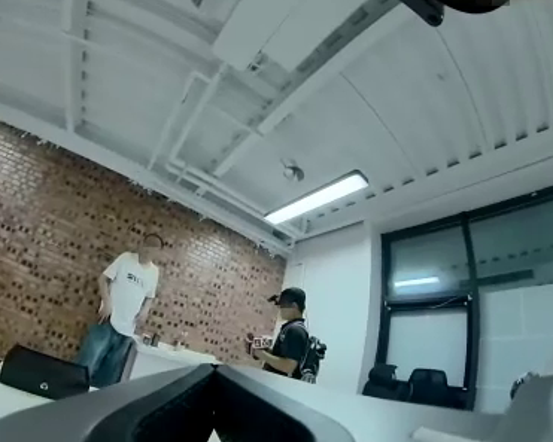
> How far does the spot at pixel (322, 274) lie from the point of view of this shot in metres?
About 2.77 m.
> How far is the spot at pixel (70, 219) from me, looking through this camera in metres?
About 1.60 m.
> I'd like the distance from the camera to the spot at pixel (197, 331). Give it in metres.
About 2.14 m.
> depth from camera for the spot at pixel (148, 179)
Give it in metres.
About 2.27 m.
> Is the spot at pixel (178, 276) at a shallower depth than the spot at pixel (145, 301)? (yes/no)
No.
